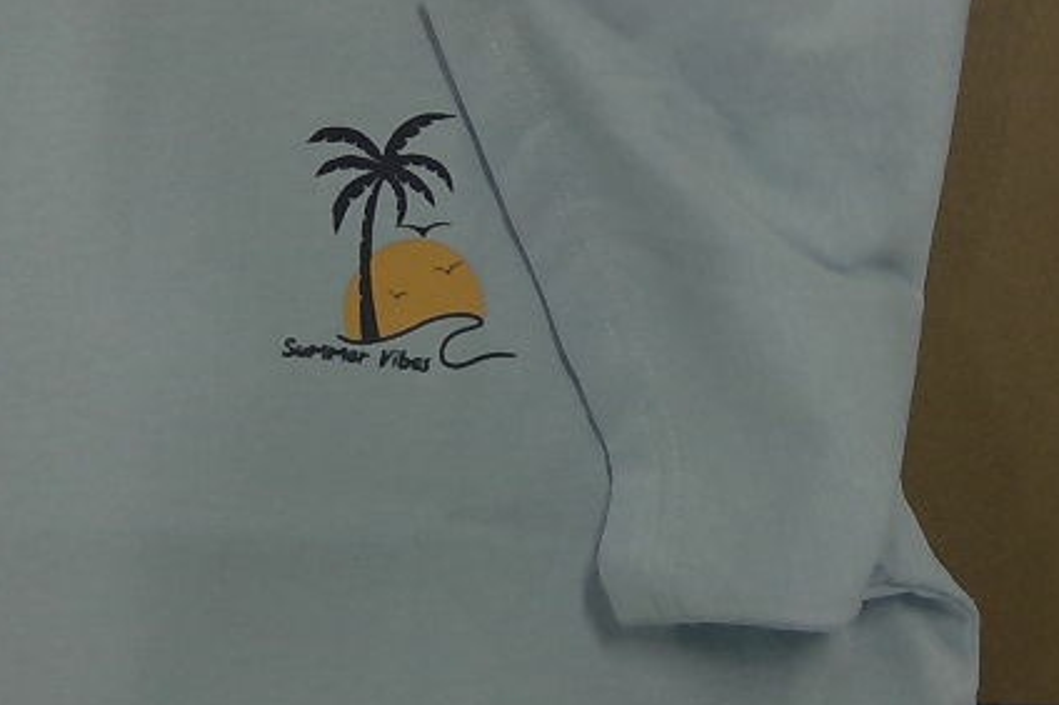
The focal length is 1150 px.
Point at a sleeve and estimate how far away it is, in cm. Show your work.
Position in the image: (705, 98)
Opposite edges: (464, 112), (940, 188)
Apparent size = sqrt((940 - 464)**2 + (188 - 112)**2) = 482 px
True size ~ 12.6 cm
Depth = focal length * true size / apparent size = 1150 * 12.6 / 482 = 30.1 cm
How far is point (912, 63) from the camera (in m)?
0.302
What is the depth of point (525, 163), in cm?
30.3
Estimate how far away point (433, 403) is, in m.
0.299
